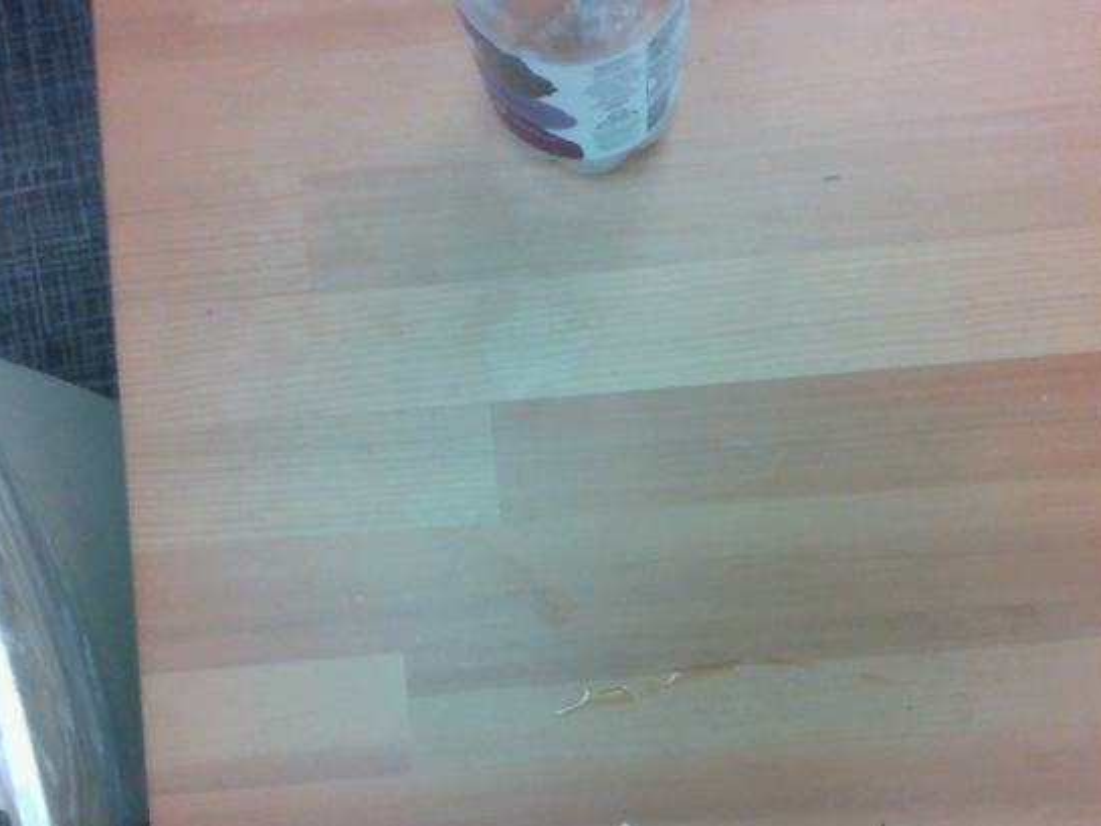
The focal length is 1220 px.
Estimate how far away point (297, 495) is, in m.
0.439
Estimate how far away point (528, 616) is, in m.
0.436
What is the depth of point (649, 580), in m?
0.436
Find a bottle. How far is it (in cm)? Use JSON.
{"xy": [570, 79], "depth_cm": 34.1}
